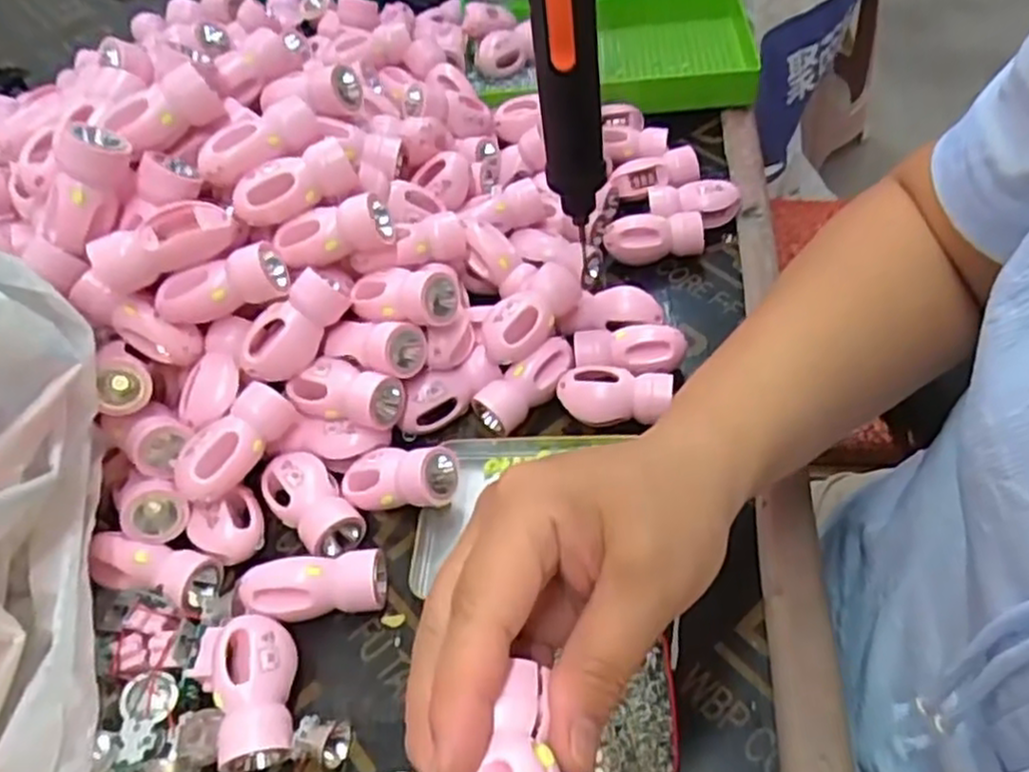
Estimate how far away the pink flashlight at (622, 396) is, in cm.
44.2
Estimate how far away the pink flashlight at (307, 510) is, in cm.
40.9
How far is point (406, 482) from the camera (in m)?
0.390
